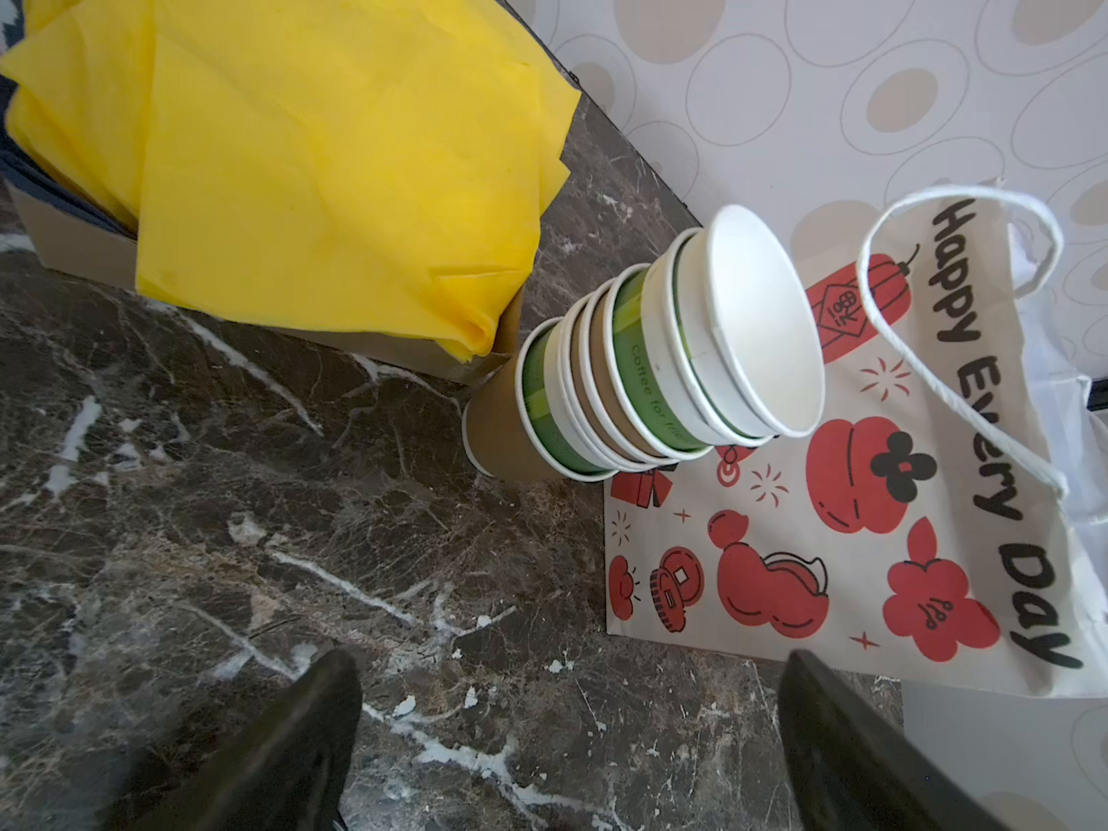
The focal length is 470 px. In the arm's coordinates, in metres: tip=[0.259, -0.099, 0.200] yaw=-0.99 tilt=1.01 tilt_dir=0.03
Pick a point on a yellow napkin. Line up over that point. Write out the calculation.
Yellow napkin: pixel (325, 145)
Spot straight below the gripper: (325, 626)
Offset right in the picture ≈ -0.047 m
Offset up in the picture ≈ 0.216 m
Picture right, in the arm's axes = (cos(yaw), sin(yaw)) = (cos(-0.99), sin(-0.99)) = (0.549, -0.836)
Picture up, in the arm's axes = (-sin(yaw), cos(yaw)) = (0.836, 0.549)
Move = offset right × picture right + offset up × picture up = -0.047 × (0.549, -0.836) + 0.216 × (0.836, 0.549) = (0.155, 0.158) m
Target = tip + move = (0.259, -0.099) + (0.155, 0.158) = (0.414, 0.059) m
Length of the move = √(0.155² + 0.158²) = 0.221 m
Already lined up (within 0.02 m)? 0.221 ≥ 0.02, so no
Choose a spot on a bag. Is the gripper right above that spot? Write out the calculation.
Bag: pixel (898, 543)
Spot straight below the gripper: (325, 626)
Offset right in the picture ≈ 0.194 m
Offset up in the picture ≈ 0.034 m
Picture right, in the arm's axes = (cos(yaw), sin(yaw)) = (cos(-0.99), sin(-0.99)) = (0.549, -0.836)
Picture up, in the arm's axes = (-sin(yaw), cos(yaw)) = (0.836, 0.549)
Move = offset right × picture right + offset up × picture up = 0.194 × (0.549, -0.836) + 0.034 × (0.836, 0.549) = (0.135, -0.144) m
Target = tip + move = (0.259, -0.099) + (0.135, -0.144) = (0.394, -0.243) m
Length of the move = √(0.135² + (-0.144)²) = 0.197 m
Lined up (within 0.02 m)? 0.197 ≥ 0.02, so no
